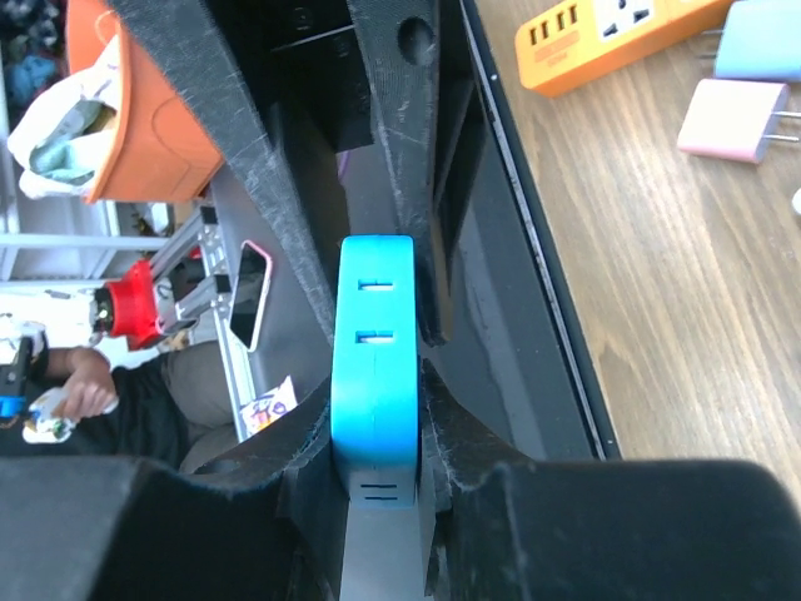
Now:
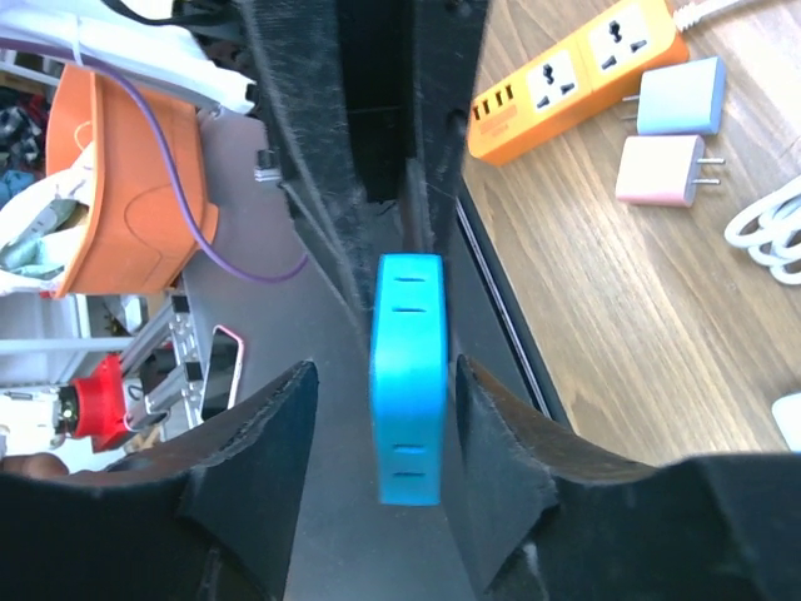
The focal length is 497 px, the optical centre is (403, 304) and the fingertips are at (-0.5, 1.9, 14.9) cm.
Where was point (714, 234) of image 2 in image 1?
[779, 196]
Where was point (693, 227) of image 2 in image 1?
[758, 186]
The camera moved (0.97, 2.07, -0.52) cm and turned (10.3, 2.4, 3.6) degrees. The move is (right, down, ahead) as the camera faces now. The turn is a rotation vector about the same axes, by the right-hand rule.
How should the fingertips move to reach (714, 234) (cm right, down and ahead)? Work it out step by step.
In image 1: (779, 196)
Lens distortion: small
Without the rotation = (779, 196) rotated by (-10.3, -2.4, -3.6) degrees = (734, 267)
Disparity in y = 267 − 234 = 33 px
Pixels from centre = 267 − 304 = -37 px
Depth = (focal length × move down − pixels from centre × move ahead) / disparity = (497 × 2.07 − (-37) × (-0.52)) / 33 = (1028.79 − 19.24) / 33 = 1009.55 / 33 = 30.6 cm
Right of the camera ≈ 19.4 cm
Down from the camera ≈ -4.3 cm
From the fingertips = (right, down, depth) − fingertips = (19.4, -4.3, 30.6) − (-0.5, 1.9, 14.9) = (19.9, -6.2, 15.7) cm
Between the fingers? no
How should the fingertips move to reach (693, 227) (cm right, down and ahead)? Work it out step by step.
In image 1: (758, 186)
Lens distortion: small
Without the rotation = (758, 186) rotated by (-10.3, -2.4, -3.6) degrees = (713, 259)
Disparity in y = 259 − 227 = 32 px
Pixels from centre = 259 − 304 = -45 px
Depth = (focal length × move down − pixels from centre × move ahead) / disparity = (497 × 2.07 − (-45) × (-0.52)) / 32 = (1028.79 − 23.4) / 32 = 1005.39 / 32 = 31.4 cm
Right of the camera ≈ 18.7 cm
Down from the camera ≈ -5.0 cm
From the fingertips = (right, down, depth) − fingertips = (18.7, -5.0, 31.4) − (-0.5, 1.9, 14.9) = (19.2, -6.9, 16.5) cm
Between the fingers? no
